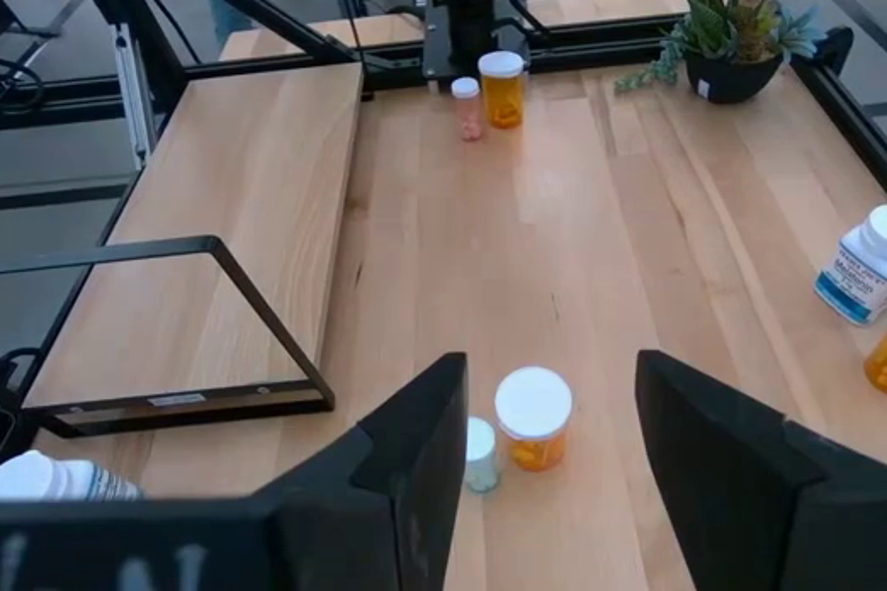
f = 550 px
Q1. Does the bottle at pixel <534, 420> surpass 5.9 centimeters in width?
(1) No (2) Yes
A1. (1) No

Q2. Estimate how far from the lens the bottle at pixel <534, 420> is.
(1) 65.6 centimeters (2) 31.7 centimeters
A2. (2) 31.7 centimeters

